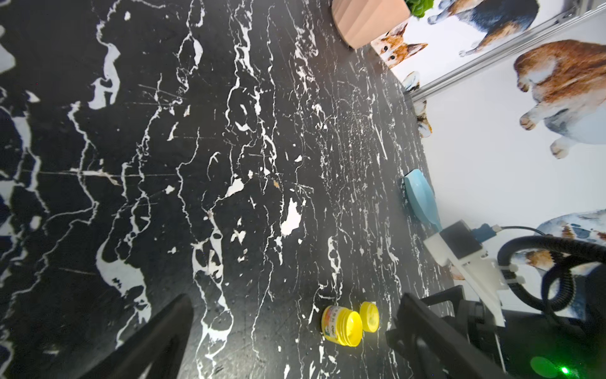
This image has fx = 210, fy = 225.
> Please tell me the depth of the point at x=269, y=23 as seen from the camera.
29.4cm
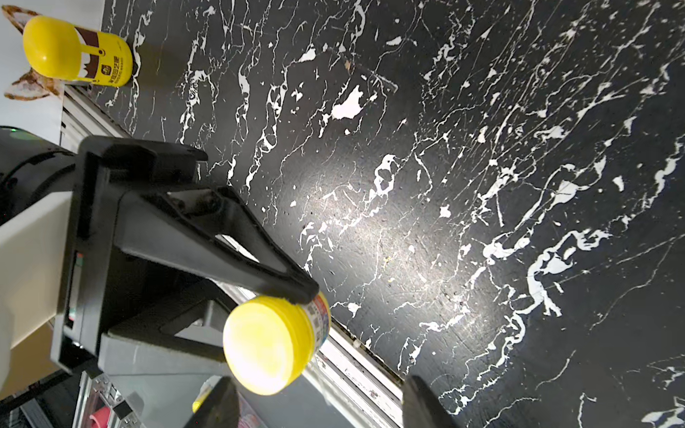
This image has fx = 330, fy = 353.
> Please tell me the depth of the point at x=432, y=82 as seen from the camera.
32.0cm
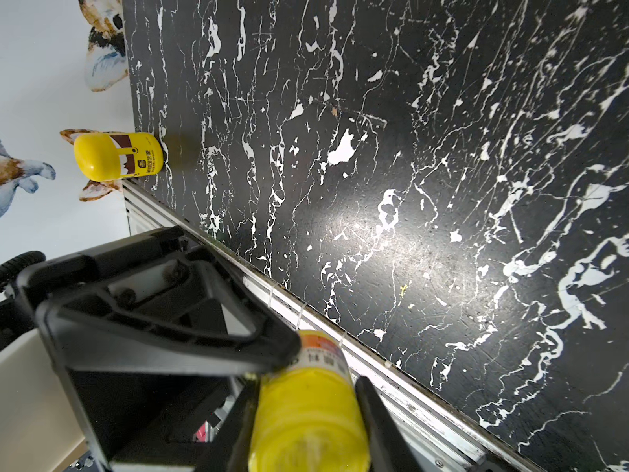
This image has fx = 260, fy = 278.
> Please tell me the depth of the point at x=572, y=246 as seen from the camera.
21.7cm
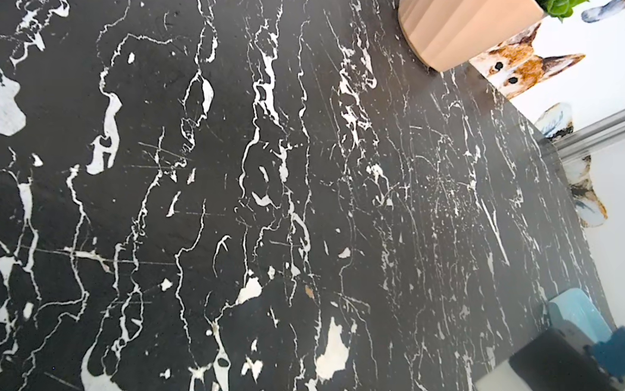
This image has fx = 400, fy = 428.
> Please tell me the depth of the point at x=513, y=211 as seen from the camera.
59.4cm
